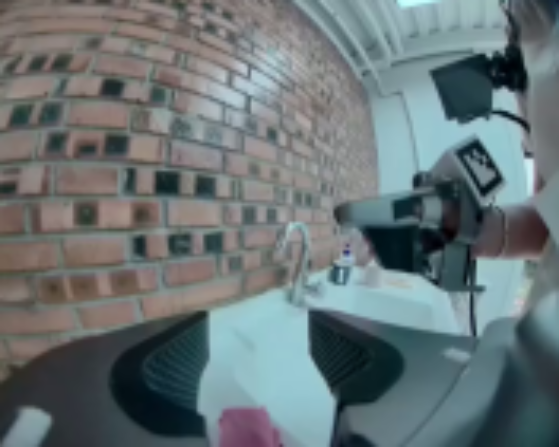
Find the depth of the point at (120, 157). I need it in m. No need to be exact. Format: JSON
{"value_m": 0.20}
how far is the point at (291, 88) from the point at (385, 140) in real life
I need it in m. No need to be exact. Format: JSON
{"value_m": 1.32}
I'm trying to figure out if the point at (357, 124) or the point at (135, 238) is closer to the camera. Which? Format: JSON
{"value": "point at (135, 238)"}
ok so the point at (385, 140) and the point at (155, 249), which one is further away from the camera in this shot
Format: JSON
{"value": "point at (385, 140)"}
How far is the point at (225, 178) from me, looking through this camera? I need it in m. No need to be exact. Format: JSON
{"value_m": 0.36}
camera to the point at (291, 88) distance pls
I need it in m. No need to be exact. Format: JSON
{"value_m": 0.52}
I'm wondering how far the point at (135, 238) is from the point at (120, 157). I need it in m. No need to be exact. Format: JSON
{"value_m": 0.15}
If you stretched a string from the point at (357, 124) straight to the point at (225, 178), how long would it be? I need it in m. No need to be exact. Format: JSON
{"value_m": 1.16}
